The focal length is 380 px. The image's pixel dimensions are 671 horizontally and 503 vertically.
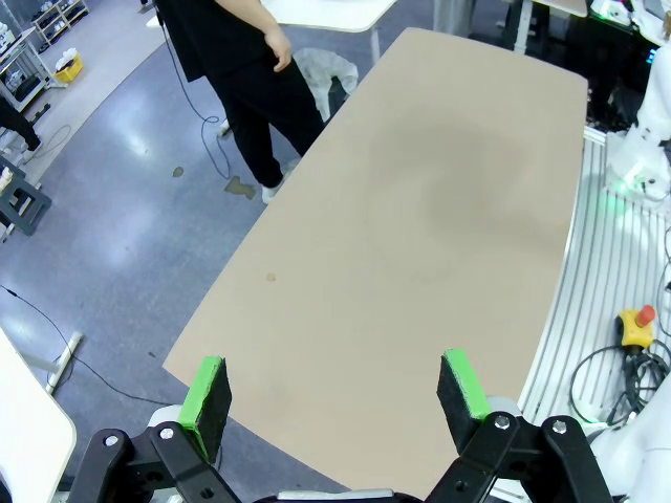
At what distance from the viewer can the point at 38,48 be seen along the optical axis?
12.712 ft

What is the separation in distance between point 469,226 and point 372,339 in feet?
0.944

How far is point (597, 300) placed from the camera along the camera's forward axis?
2.387 ft

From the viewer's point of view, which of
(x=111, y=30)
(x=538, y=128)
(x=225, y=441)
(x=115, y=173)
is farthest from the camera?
(x=111, y=30)

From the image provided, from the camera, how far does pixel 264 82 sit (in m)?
1.134

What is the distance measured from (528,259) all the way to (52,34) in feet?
21.675

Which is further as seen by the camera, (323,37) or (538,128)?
(323,37)

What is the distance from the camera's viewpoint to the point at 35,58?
297.6 cm

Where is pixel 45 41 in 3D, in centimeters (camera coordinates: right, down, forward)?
(-436.4, -327.9, 382.2)

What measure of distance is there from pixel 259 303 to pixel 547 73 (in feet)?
3.269

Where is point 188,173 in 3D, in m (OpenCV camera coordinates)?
(-0.881, -0.512, 2.141)

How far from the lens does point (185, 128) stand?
2.352 metres

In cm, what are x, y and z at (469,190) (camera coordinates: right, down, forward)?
(27.8, -14.1, 74.4)

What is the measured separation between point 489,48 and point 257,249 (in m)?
0.904

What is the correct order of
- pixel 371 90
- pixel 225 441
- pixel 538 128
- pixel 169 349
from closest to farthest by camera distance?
1. pixel 538 128
2. pixel 371 90
3. pixel 225 441
4. pixel 169 349

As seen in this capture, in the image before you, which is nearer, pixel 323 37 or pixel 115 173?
pixel 115 173

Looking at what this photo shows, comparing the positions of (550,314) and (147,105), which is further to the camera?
(147,105)

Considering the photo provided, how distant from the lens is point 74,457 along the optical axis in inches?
56.66

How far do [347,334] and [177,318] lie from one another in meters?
1.330

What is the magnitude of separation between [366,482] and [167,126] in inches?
102.06

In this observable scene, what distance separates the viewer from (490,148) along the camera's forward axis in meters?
0.788

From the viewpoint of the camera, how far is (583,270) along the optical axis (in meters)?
0.764

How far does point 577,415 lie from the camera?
24.15 inches
